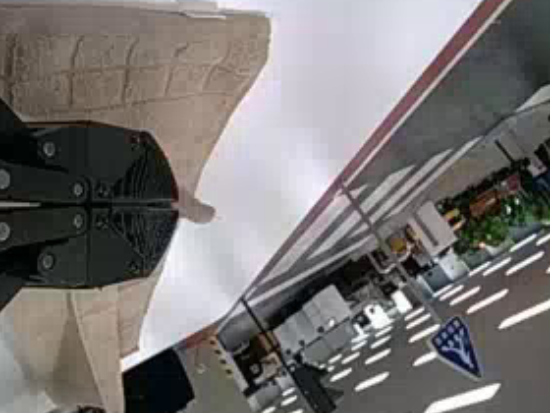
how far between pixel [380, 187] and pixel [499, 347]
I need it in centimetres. As the crow flies, pixel [380, 187] to pixel [499, 347] is 324.5 centimetres.
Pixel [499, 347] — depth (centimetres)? Looking through the camera, pixel [499, 347] is about 603.3 centimetres away.
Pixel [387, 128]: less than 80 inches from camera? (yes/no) no
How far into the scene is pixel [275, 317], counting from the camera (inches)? Pixel [275, 317] is at a depth of 412.9 inches.
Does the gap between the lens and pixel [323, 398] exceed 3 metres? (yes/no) yes
